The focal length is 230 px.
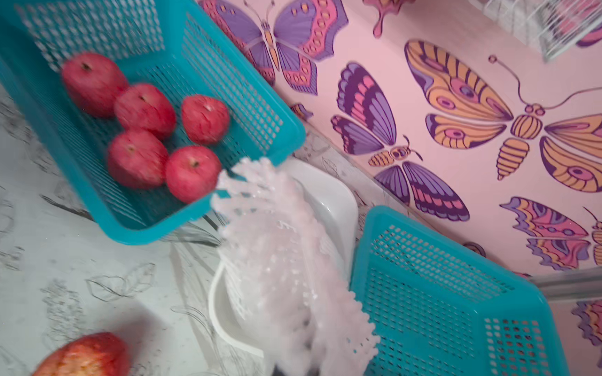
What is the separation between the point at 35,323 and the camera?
251mm

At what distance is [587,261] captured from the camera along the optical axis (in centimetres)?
40.4

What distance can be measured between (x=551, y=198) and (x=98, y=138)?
0.710 meters

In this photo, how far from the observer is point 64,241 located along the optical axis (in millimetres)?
287

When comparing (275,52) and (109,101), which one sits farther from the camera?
(275,52)

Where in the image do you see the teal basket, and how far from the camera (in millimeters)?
(197, 46), 418 millimeters

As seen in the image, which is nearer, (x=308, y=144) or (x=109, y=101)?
(x=109, y=101)

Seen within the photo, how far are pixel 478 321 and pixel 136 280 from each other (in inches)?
22.22

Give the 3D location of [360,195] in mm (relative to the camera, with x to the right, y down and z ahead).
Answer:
(121, 14, 474)

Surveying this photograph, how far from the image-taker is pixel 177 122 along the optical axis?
37.4 centimetres

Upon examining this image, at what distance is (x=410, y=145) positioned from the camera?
44.3 cm

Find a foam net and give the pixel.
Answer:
(288, 263)

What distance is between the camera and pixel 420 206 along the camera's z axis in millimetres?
518

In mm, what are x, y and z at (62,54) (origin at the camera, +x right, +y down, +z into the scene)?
(-344, -180, 349)

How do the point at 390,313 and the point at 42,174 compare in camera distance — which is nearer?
the point at 42,174

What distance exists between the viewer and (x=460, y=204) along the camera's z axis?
0.462m

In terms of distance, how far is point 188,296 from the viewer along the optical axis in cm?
30.5

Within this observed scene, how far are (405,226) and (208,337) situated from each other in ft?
0.979

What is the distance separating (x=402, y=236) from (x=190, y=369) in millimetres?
322
